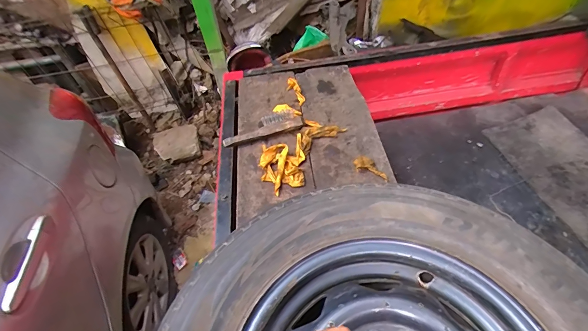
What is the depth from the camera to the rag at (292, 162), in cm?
76.8
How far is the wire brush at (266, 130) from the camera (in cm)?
79.5
